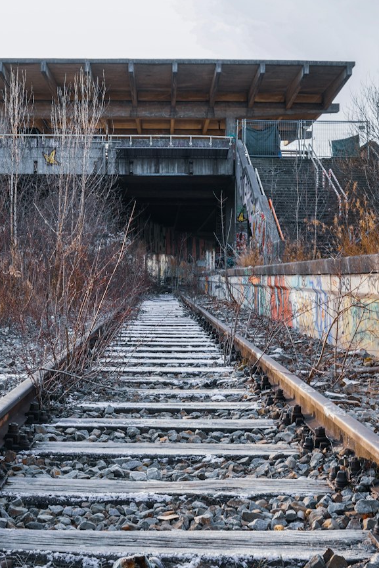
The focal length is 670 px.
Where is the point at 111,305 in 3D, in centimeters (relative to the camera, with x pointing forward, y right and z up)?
(1046, -121, -33)

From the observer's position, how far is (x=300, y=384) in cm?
445

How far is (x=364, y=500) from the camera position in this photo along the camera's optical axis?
279cm

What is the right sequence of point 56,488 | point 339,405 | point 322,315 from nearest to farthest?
point 56,488
point 339,405
point 322,315

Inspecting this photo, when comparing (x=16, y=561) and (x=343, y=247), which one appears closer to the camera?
(x=16, y=561)

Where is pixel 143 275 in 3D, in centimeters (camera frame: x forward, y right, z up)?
(2516, -173, 35)

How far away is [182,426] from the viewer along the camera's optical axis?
4.26m

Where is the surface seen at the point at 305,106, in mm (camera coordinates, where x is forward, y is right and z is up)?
(39287, 6819, 10502)

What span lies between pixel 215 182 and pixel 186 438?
2270 centimetres

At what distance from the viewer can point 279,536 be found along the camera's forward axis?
2.55 metres

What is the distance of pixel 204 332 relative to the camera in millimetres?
10631

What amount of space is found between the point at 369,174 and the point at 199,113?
25.2 metres

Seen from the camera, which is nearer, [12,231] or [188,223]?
[12,231]

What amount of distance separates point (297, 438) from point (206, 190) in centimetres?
2522

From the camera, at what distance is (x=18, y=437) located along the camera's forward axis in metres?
3.63

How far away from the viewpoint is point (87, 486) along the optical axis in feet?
10.1

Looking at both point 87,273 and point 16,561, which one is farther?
point 87,273

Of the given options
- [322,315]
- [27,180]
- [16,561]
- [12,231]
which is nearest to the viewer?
[16,561]

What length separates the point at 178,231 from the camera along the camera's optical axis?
48.2 metres

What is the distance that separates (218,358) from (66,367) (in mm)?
2503

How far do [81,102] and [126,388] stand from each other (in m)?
11.3

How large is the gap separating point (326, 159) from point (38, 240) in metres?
13.1

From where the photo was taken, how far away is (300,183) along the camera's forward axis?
72.8 ft
